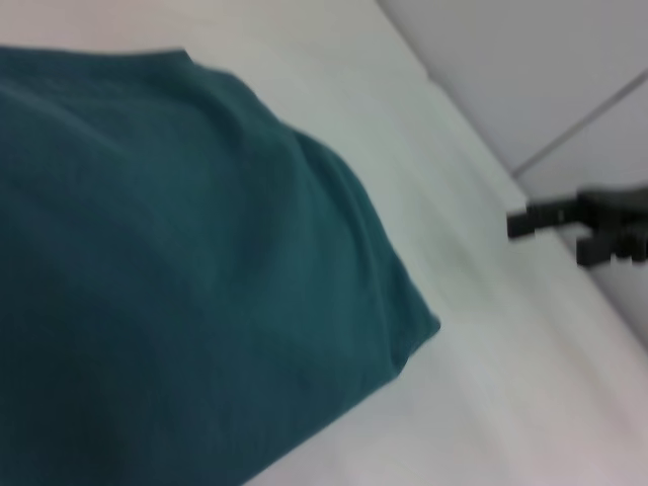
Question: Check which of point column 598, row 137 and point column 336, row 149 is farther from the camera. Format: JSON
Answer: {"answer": "point column 598, row 137"}

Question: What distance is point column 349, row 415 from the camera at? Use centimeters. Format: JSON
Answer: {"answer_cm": 33.4}

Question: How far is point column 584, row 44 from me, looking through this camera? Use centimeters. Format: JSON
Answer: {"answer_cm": 77.9}

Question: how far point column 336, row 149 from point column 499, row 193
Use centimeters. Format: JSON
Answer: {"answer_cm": 32.0}

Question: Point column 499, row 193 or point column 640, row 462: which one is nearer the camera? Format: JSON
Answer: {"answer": "point column 640, row 462"}

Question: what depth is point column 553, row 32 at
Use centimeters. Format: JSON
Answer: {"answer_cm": 79.8}

